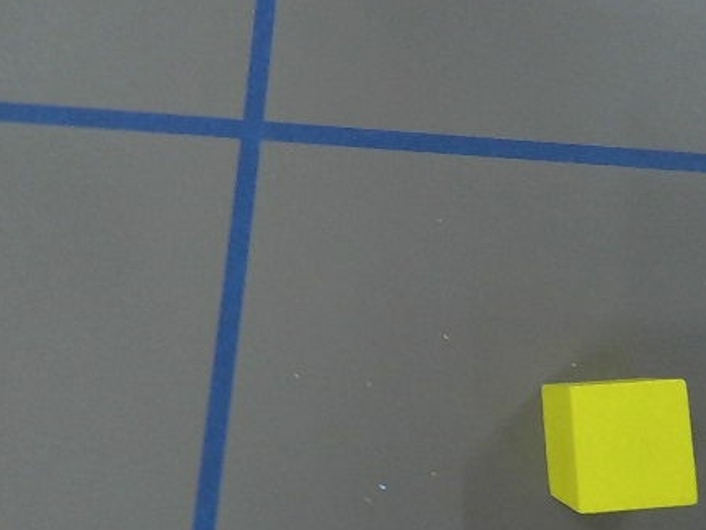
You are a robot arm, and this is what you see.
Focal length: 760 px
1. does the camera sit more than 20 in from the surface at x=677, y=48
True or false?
false
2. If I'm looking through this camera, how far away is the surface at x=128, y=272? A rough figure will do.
roughly 34 cm
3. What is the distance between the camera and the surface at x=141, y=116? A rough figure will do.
roughly 35 cm
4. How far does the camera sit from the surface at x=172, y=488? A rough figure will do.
roughly 33 cm
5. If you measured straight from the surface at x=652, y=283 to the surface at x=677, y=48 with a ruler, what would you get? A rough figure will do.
roughly 12 cm
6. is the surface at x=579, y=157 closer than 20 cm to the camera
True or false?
false
